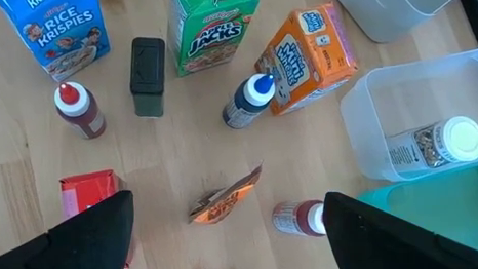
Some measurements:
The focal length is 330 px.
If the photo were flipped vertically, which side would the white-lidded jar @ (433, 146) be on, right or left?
Right.
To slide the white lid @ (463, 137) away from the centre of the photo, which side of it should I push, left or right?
Left.
